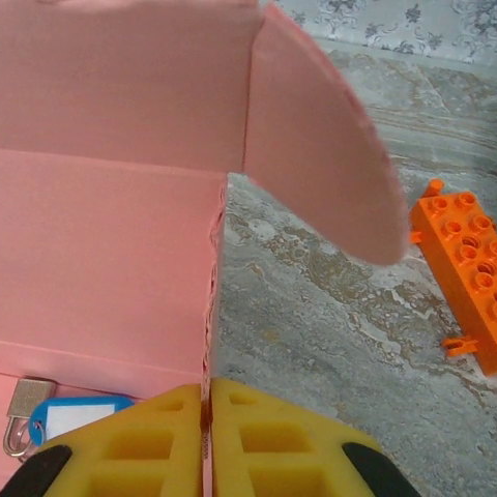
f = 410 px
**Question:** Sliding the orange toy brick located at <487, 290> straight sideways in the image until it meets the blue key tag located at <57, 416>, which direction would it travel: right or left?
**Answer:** left

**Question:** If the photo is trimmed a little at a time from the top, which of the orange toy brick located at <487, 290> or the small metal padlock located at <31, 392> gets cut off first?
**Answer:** the orange toy brick

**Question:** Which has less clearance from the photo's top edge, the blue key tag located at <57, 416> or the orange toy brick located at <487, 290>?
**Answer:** the orange toy brick

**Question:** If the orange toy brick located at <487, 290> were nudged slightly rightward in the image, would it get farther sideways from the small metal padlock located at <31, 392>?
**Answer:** yes

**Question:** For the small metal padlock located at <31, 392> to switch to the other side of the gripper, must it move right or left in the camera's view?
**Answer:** right

